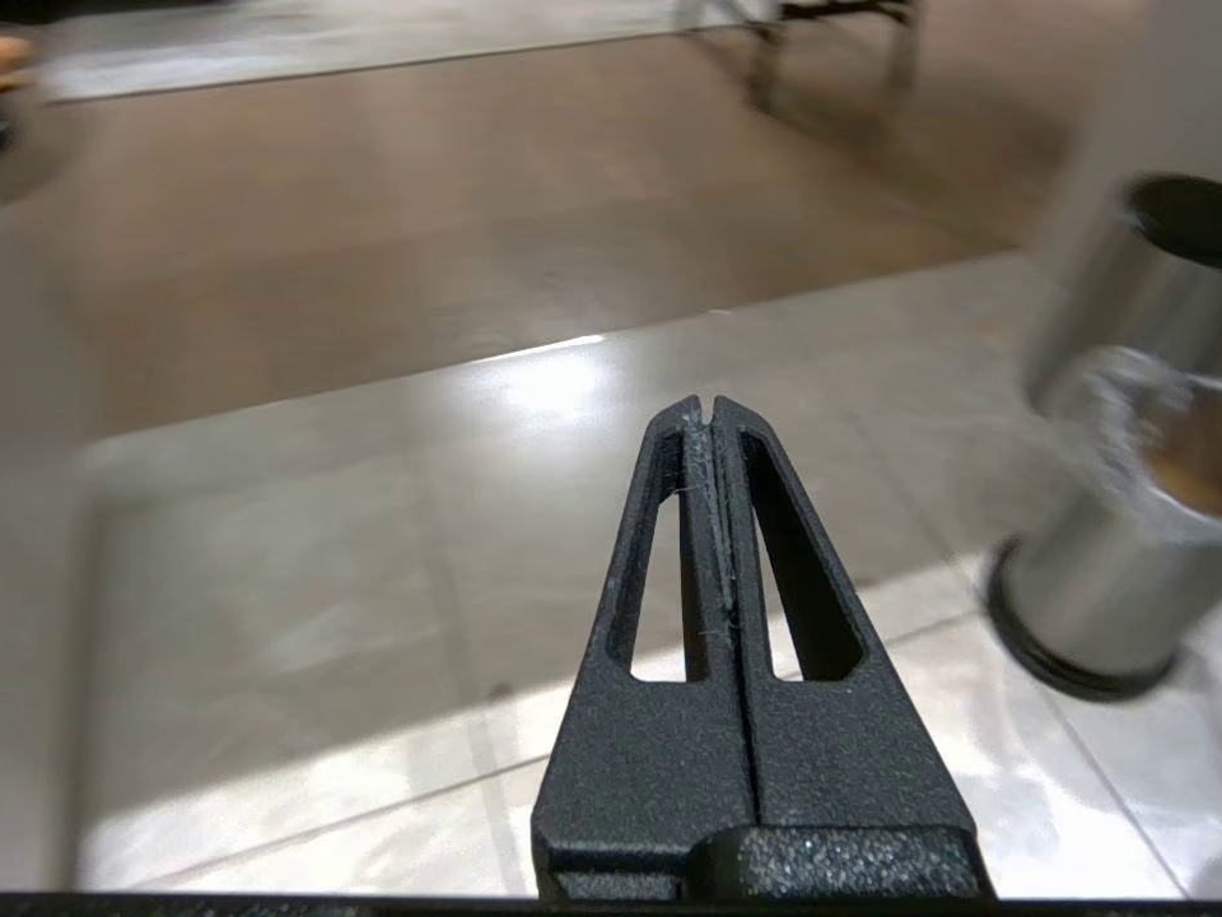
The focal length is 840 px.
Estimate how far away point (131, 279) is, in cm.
140.5
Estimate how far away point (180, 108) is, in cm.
180.5
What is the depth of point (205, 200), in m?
1.572
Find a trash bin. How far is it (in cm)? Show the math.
Pixel: (1198, 237)
Edges: (1085, 266), (1212, 345)
Size in the image = √((1212 - 1085)² + (345 - 266)²) = 150 px
True size ≈ 18.3 cm
Distance = focal length · true size / size in the image = 840 · 18.3 / 150 = 102.5 cm
